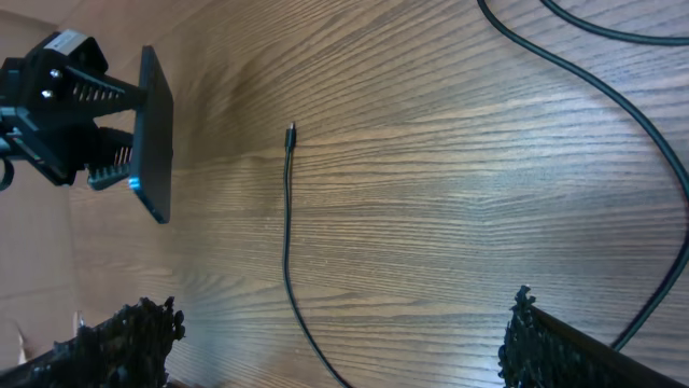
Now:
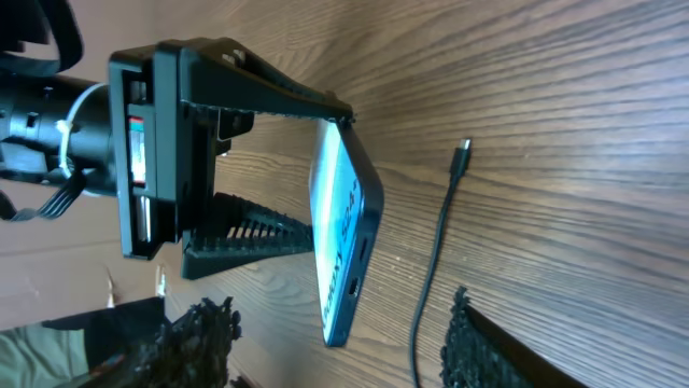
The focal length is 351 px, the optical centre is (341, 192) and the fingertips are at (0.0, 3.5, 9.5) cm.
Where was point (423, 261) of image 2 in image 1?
[282, 214]
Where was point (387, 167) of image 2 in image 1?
[251, 155]
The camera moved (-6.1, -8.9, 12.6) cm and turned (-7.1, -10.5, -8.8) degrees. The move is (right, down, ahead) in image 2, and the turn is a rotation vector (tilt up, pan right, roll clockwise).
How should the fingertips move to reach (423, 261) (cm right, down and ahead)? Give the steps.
Same point in image 1: (282, 214)
Lens distortion: small
Without the rotation = (282, 214) rotated by (7.1, 10.5, 8.8) degrees = (347, 166)
Parallax in y = 166 − 261 = -95 px
Pixels from centre = 166 − 192 = -26 px
Depth = (focal length × move down − pixels from centre × move ahead) / parallax = (351 × (-8.9) − (-26) × 12.6) / (-95) = (-3123.9 − (-327.6)) / (-95) = -2796.3 / (-95) = 29.4 cm
Right of the camera = (x − centre x) × depth / focal length = (423 − 341) × 29.4 / 351 = 6.9 cm
Down from the camera = (y − centre y) × depth / focal length = (261 − 192) × 29.4 / 351 = 5.8 cm
Offset = (right, down, depth) − fingertips = (6.9, 5.8, 29.4) − (0.0, 3.5, 9.5) = (6.9, 2.3, 19.9) cm
Between the fingers? no
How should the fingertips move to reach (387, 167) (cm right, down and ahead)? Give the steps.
Same point in image 1: (251, 155)
Lens distortion: small
Without the rotation = (251, 155) rotated by (7.1, 10.5, 8.8) degrees = (326, 103)
Parallax in y = 103 − 167 = -64 px
Pixels from centre = 103 − 192 = -89 px
Depth = (focal length × move down − pixels from centre × move ahead) / parallax = (351 × (-8.9) − (-89) × 12.6) / (-64) = (-3123.9 − (-1121.4)) / (-64) = -2002.5 / (-64) = 31.3 cm
Right of the camera = (x − centre x) × depth / focal length = (387 − 341) × 31.3 / 351 = 4.1 cm
Down from the camera = (y − centre y) × depth / focal length = (167 − 192) × 31.3 / 351 = -2.2 cm
Offset = (right, down, depth) − fingertips = (4.1, -2.2, 31.3) − (0.0, 3.5, 9.5) = (4.1, -5.7, 21.8) cm
Between the fingers? no
